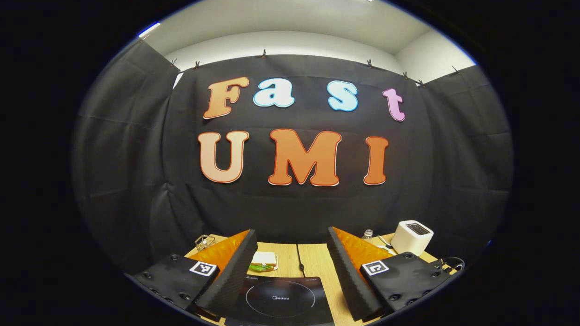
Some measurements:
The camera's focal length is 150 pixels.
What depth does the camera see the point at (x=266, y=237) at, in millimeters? about 695 mm
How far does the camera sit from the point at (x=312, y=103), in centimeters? about 71.0 cm
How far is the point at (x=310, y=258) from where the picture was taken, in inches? about 21.3 in
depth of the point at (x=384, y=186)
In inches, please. about 27.3 in
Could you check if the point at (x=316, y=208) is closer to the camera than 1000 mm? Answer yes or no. yes
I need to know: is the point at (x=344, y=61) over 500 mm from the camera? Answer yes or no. yes
